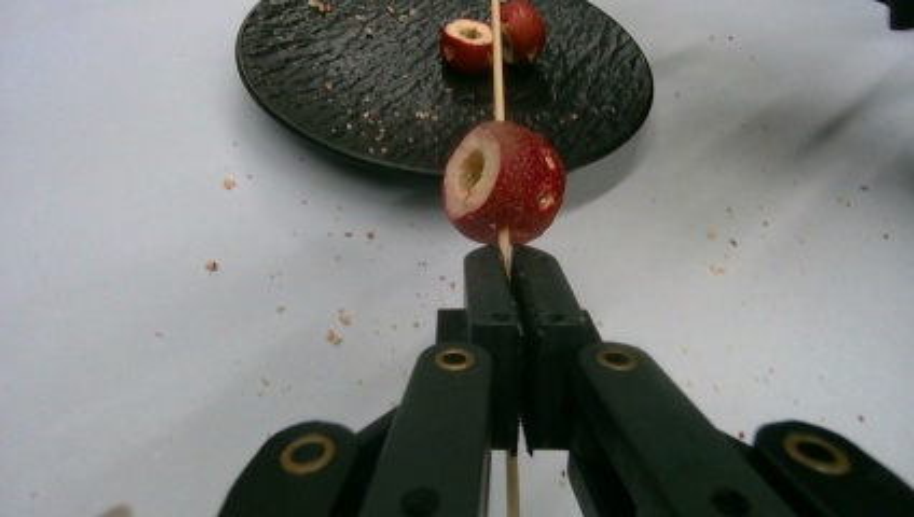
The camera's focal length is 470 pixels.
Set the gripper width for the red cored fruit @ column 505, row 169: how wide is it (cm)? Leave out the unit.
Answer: 2.5
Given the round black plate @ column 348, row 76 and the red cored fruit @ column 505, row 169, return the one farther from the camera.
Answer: round black plate
